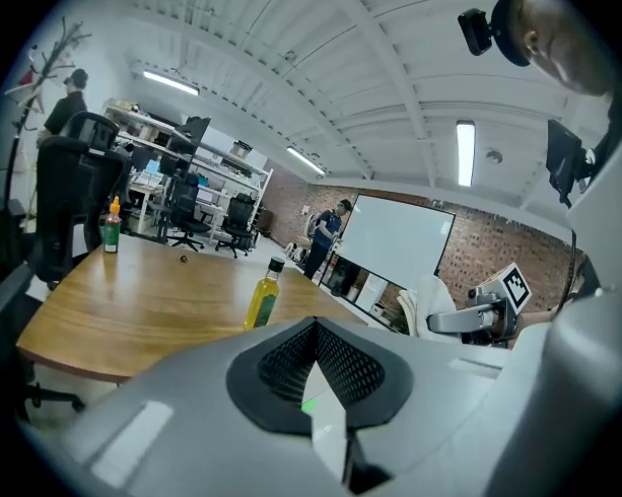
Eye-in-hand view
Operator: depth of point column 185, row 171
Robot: 46.9 in
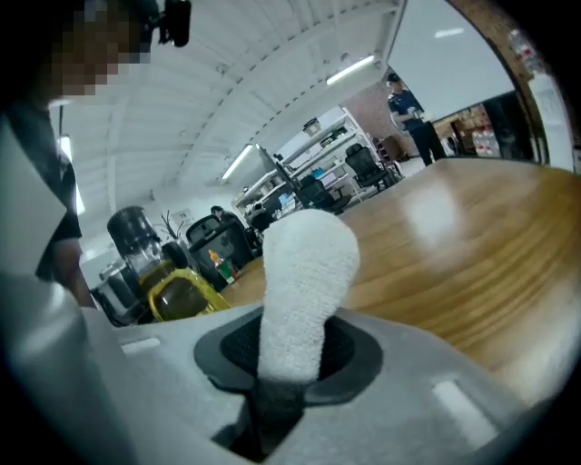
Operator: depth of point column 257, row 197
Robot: 159.0 in
